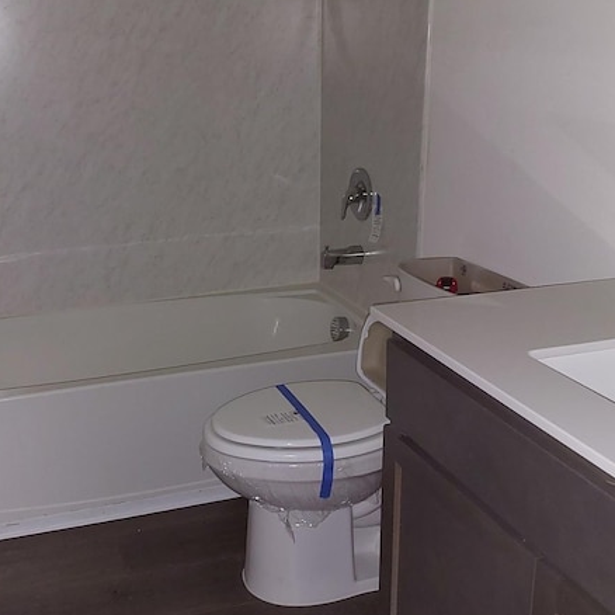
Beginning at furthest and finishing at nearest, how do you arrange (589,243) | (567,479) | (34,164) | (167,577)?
(34,164) > (167,577) > (589,243) > (567,479)

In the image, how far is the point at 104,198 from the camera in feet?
9.95

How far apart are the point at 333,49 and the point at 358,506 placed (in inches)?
60.9

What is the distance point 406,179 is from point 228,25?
2.89 ft

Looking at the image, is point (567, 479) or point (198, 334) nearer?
point (567, 479)

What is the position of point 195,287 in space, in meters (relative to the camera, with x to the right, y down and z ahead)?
(-0.40, -0.07, 3.25)

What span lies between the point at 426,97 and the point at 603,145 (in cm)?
74

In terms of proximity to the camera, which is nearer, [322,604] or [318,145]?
[322,604]

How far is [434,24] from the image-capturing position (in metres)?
2.42

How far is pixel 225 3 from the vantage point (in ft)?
9.88

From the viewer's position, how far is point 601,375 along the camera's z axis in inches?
57.2

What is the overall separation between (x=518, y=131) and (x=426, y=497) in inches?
38.1

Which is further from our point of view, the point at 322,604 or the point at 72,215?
the point at 72,215

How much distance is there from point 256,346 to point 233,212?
0.48 m

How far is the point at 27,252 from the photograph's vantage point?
2.99 meters

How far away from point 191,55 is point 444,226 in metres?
1.10

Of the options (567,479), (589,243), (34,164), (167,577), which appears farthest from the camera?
(34,164)

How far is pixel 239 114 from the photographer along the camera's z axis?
3.13 m

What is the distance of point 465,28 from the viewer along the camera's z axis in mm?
2281

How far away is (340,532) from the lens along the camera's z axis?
7.25ft

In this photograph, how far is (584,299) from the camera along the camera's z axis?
1.66m

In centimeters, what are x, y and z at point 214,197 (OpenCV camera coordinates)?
(-32, -38, 318)

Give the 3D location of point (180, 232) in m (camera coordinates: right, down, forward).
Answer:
(-0.44, -0.26, 3.17)
